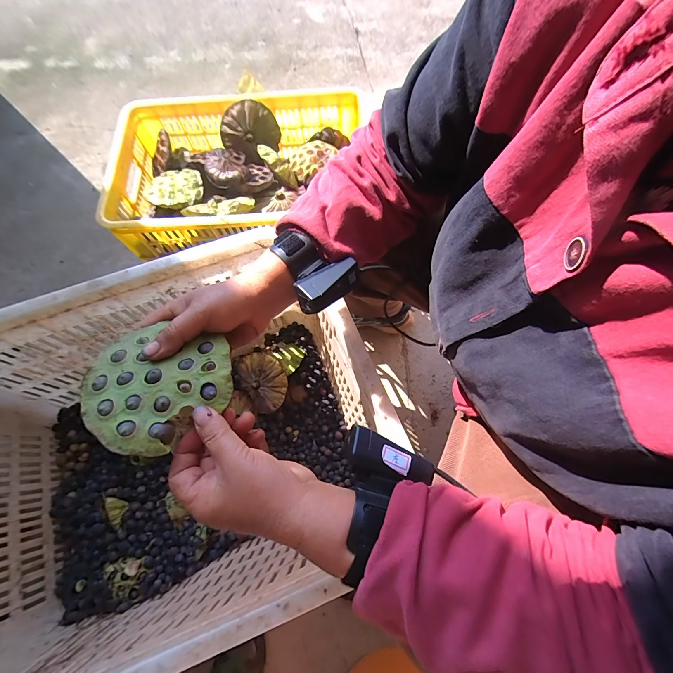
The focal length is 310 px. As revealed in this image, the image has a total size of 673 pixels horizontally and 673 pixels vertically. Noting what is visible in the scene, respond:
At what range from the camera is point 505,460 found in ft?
1.076

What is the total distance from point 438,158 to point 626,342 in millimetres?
203

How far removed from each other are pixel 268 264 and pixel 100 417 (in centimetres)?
19.1

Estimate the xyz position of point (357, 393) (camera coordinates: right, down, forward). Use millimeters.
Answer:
(32, 88, 482)

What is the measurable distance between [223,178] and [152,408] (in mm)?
548

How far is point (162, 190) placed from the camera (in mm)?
642

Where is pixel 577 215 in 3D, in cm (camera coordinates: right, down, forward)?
(13.6, -6.8, 17.6)

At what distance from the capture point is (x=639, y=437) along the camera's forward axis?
0.158 m

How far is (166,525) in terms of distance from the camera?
0.612 meters

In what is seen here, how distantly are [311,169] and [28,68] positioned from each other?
148.4 cm

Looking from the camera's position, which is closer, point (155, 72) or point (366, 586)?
point (366, 586)

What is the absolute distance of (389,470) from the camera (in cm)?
23.8

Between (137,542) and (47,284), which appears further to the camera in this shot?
(47,284)

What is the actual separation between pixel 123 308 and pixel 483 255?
1.786ft

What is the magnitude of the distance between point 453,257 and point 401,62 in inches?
56.22

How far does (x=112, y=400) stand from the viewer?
254 mm

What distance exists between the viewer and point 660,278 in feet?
0.482

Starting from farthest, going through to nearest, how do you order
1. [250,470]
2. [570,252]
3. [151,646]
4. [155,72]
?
[155,72], [151,646], [250,470], [570,252]

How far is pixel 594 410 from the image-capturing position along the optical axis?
0.179 metres

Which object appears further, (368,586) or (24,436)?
(24,436)

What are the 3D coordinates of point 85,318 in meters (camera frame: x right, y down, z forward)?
(-0.408, -0.029, 0.509)

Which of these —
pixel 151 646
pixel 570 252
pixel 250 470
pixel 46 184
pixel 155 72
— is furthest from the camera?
pixel 155 72

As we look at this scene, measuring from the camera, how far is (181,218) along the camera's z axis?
23.11 inches
